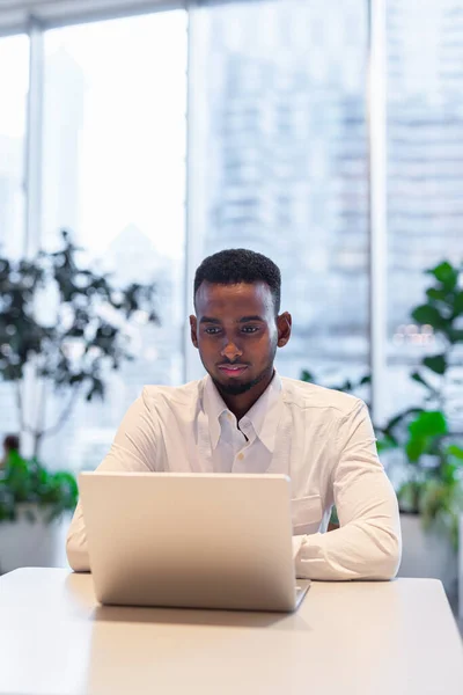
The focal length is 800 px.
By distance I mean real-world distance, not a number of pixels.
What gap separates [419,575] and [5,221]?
10.3ft

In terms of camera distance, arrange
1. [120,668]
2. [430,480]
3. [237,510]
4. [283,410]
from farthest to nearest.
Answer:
[430,480] > [283,410] > [237,510] > [120,668]

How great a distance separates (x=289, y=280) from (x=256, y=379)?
2677 mm

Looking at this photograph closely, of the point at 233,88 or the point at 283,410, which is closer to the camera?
the point at 283,410

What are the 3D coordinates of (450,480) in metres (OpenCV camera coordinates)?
(1.02, 0.62, 3.70)

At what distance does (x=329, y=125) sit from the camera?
435cm

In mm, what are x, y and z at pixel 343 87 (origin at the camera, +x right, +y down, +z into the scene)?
(608, -1415, 4336)

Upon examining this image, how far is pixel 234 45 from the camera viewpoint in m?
4.52

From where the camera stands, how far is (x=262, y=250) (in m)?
4.41

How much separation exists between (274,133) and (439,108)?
0.88 metres

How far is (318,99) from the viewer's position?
4.36 m

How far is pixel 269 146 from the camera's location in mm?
4410

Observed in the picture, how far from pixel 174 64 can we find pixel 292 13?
0.73 m

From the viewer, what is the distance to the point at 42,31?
487cm

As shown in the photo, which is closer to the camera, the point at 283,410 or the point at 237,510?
the point at 237,510

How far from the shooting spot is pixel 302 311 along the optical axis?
4328 mm

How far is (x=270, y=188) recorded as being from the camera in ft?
14.4

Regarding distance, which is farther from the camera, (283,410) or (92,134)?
(92,134)

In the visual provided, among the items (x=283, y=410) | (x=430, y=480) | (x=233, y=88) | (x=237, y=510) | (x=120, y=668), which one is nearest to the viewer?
(x=120, y=668)

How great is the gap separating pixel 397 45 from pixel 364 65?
7.9 inches

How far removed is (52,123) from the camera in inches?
191

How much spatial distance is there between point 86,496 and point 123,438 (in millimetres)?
604

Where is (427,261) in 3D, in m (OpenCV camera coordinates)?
(1.04, -0.46, 4.21)
